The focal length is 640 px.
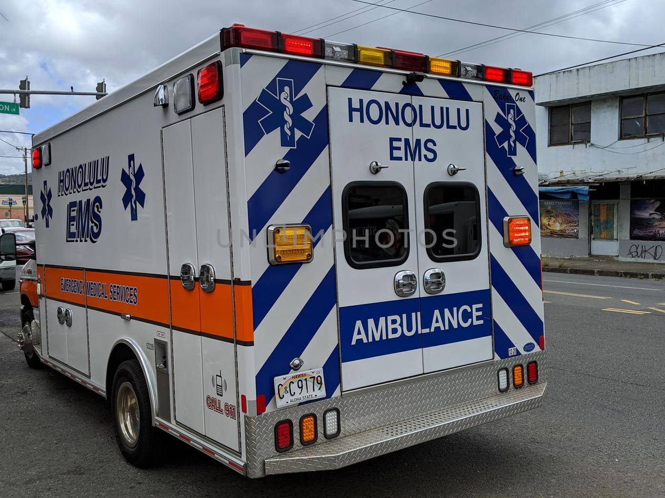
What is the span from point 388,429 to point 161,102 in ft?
8.48

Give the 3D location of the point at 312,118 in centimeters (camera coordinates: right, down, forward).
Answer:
(-12, -78, 382)

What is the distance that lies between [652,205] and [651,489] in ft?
68.9

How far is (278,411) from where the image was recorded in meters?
3.64

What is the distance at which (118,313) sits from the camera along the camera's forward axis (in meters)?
5.09

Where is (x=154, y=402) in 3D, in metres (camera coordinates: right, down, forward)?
(-1.24, 1.07, 4.51)

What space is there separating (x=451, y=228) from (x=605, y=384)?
3.43 metres

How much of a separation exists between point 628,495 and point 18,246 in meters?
17.6

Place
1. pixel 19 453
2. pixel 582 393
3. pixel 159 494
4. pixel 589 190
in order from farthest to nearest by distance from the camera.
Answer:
1. pixel 589 190
2. pixel 582 393
3. pixel 19 453
4. pixel 159 494

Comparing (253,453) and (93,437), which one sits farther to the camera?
(93,437)

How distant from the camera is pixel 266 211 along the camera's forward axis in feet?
11.9

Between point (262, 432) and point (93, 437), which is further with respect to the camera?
point (93, 437)

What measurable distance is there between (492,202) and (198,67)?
227 cm

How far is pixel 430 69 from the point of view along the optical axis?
434 cm

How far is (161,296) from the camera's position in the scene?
14.6ft

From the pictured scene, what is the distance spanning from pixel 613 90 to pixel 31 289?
21950 millimetres

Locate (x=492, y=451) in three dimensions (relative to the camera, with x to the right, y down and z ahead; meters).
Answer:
(1.25, 1.59, 5.04)

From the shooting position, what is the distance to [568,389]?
6.57 metres

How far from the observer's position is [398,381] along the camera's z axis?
13.5ft

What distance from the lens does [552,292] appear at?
14.3 m

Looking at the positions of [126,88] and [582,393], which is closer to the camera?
[126,88]

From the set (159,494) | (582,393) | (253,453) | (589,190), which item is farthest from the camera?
(589,190)

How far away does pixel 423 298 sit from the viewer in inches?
168
